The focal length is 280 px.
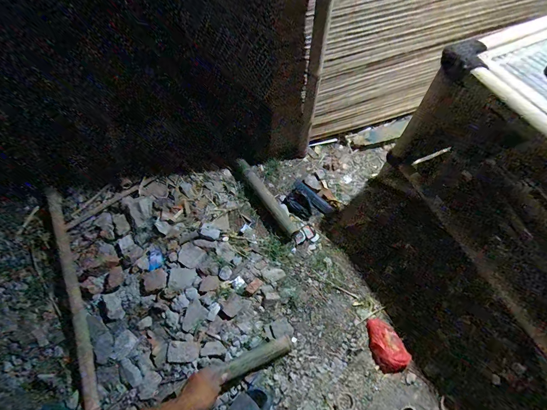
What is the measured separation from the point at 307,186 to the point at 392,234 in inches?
23.15

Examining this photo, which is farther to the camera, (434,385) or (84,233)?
(84,233)

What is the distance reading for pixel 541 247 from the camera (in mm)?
1293

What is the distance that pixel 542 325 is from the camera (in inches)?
49.66

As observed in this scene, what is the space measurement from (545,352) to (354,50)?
1.631m

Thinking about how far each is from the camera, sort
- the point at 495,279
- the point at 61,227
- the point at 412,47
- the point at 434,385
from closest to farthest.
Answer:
the point at 434,385 < the point at 495,279 < the point at 412,47 < the point at 61,227

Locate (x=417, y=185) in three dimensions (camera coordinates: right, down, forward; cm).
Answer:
(80.0, -10.6, 156.3)

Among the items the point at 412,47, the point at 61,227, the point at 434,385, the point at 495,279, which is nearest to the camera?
the point at 434,385

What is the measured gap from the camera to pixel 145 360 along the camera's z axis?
52.15 inches

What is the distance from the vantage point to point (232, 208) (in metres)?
1.756

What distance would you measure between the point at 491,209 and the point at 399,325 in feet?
2.379

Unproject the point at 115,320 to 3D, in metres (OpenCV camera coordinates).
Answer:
(-0.801, 0.585, 1.429)

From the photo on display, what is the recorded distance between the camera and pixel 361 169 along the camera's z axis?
1.887 meters

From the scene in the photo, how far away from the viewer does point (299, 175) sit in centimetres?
187.3

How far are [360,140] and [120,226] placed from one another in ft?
5.429

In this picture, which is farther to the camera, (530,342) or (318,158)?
(318,158)

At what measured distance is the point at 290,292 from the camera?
1454 millimetres

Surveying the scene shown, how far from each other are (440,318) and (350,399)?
570 mm

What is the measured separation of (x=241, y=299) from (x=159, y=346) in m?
0.438

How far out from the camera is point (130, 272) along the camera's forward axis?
154.5cm

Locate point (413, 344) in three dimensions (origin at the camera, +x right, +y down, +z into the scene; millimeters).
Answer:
(651, 645, 1308)

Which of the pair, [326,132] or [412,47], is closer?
[412,47]

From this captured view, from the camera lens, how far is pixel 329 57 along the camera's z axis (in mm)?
1353
